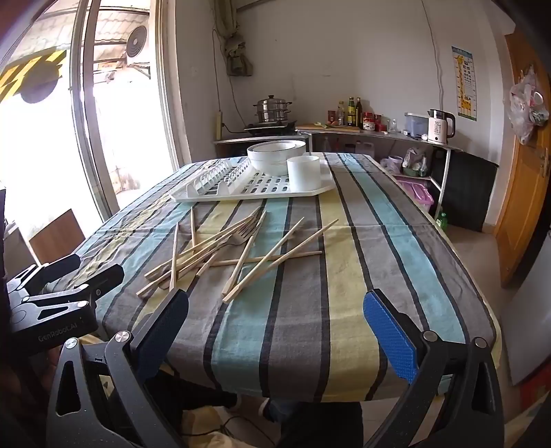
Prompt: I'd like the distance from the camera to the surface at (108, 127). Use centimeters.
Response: 198.5 cm

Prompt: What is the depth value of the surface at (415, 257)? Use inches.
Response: 9.4 in

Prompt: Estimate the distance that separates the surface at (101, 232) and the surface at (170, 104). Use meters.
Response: 1.166 m

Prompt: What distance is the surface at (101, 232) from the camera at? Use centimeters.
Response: 38.3 cm

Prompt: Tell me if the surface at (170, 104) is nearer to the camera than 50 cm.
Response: no

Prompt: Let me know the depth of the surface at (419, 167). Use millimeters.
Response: 1363 mm

